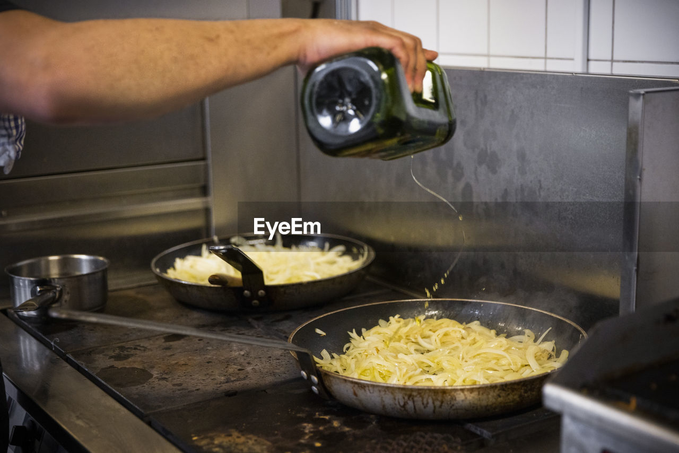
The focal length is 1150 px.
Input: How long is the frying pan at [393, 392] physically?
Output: 2.0 ft
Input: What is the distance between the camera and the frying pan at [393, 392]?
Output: 3.9 ft
